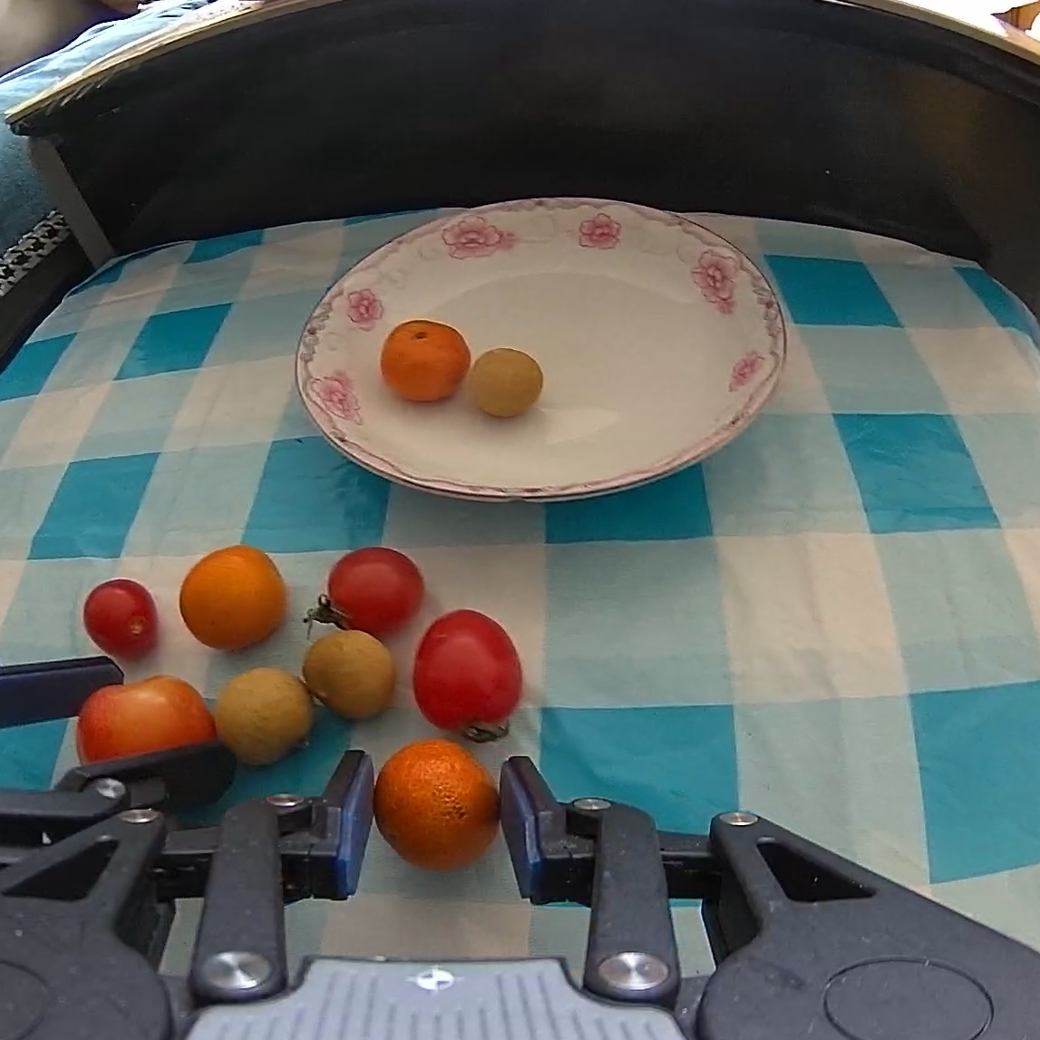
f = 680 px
Should the operator aim the camera further left or right to push the blue-and-white checked cloth at [862, 627] out of the frame sooner?
=> left
Which way should the small yellow-green fruit at [348, 669] be pushed to move it toward the middle of the photo, right or left?
=> right
If the small yellow-green fruit at [348, 669] gets towed away from the middle of the image, which side goes last, left or right?
=> right
